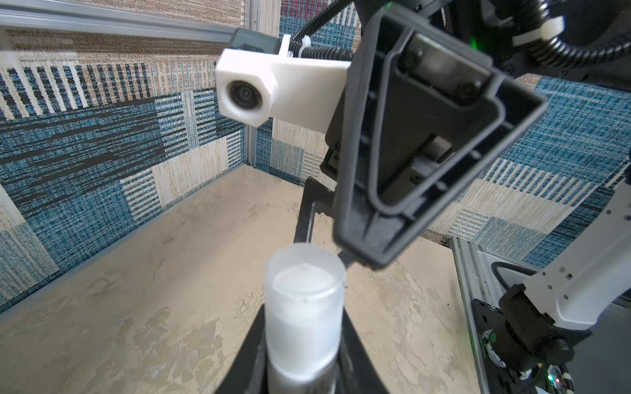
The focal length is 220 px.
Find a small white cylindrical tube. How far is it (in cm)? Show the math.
Position in the image: (318, 301)
Opposite edges: (264, 312), (342, 315)
Span in pixels = √((342 - 264)² + (315 - 312)²) = 78 px
True span ≈ 2.3 cm
Distance from the camera = focal length × true span / span in pixels = 220 × 2.3 / 78 = 6.5 cm
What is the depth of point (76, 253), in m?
0.432
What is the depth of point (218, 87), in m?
0.131
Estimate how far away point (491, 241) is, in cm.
63.2
